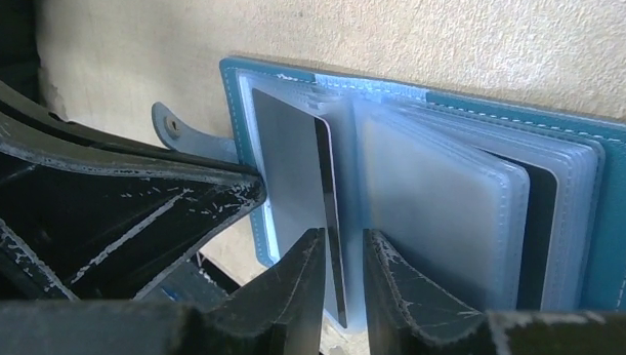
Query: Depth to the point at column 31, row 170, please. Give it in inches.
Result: 5.6 inches from the camera.
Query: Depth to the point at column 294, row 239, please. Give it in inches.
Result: 7.4 inches from the camera.
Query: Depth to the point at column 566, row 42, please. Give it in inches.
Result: 3.6 inches from the camera.
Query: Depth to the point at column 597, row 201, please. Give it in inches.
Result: 3.7 inches from the camera.
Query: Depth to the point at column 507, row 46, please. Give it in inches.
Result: 4.0 inches from the camera.
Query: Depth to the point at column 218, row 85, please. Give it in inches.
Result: 8.1 inches from the camera.
